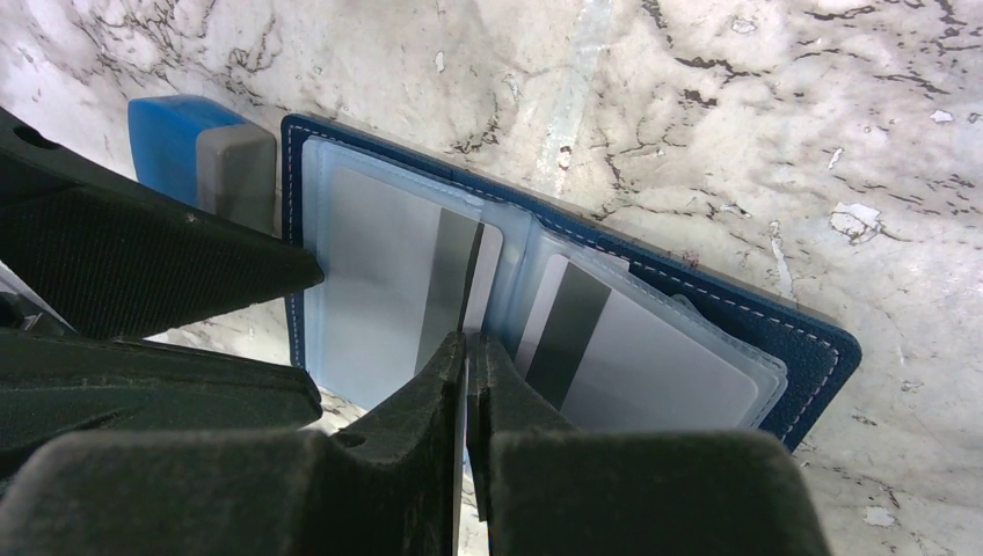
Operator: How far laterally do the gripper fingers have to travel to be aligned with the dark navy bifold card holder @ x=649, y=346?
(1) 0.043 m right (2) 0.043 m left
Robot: 1
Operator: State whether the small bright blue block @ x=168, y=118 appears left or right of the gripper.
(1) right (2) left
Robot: 2
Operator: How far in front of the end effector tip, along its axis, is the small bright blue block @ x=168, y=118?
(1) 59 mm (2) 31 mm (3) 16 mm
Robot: 1
